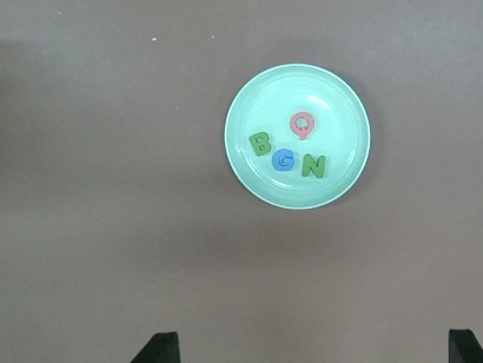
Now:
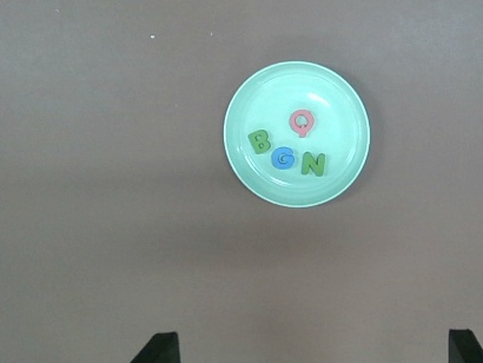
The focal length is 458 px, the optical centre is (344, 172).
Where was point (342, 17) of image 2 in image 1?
[342, 19]
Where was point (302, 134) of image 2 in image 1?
[302, 137]
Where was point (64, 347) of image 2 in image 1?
[64, 348]
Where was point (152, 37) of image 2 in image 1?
[154, 39]
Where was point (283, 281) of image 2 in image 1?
[283, 282]
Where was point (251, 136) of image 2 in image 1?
[252, 138]
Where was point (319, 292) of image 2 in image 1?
[320, 294]
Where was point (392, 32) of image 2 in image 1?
[393, 35]
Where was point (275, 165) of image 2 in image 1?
[275, 167]
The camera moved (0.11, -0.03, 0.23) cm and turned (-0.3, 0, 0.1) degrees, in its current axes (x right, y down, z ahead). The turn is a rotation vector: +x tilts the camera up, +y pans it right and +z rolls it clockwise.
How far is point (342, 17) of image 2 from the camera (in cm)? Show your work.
Same point in image 1: (342, 19)
Lens distortion: small
Corrected for the turn = (342, 19) rotated by (0.3, 0, -0.1) degrees = (342, 16)
Shift in y = 16 − 17 = -1 px, too small to triangulate
Depth ≈ 61.3 cm
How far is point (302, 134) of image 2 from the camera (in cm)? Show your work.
Same point in image 1: (302, 137)
Lens distortion: small
Corrected for the turn = (302, 137) rotated by (0.3, 0, -0.1) degrees = (302, 135)
Shift in y = 135 − 134 = 1 px, too small to triangulate
Depth ≈ 63.8 cm
